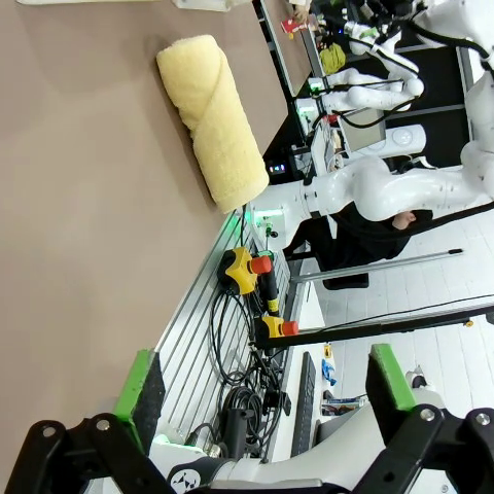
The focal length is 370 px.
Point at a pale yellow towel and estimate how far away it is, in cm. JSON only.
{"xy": [212, 117], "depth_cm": 41.0}
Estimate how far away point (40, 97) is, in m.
0.232
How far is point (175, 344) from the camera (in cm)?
60.3
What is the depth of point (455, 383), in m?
2.013
